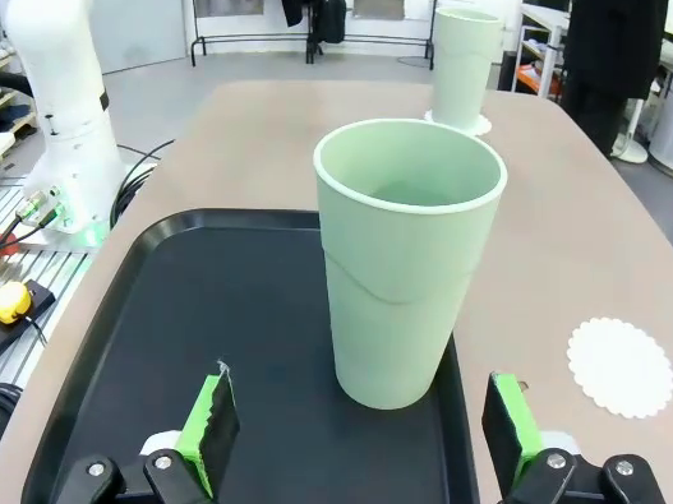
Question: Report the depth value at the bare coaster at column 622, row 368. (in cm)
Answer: 29.8 cm or so.

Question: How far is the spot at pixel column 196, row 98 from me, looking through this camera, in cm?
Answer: That's 297.8 cm.

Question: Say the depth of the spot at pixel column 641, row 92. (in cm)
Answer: The camera is 160.1 cm from the spot at pixel column 641, row 92.

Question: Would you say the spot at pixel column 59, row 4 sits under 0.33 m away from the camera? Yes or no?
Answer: no

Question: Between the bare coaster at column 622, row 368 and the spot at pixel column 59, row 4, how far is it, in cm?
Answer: Around 71.0 cm, point to point.

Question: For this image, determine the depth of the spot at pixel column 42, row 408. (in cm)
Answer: Somewhere near 26.3 cm.

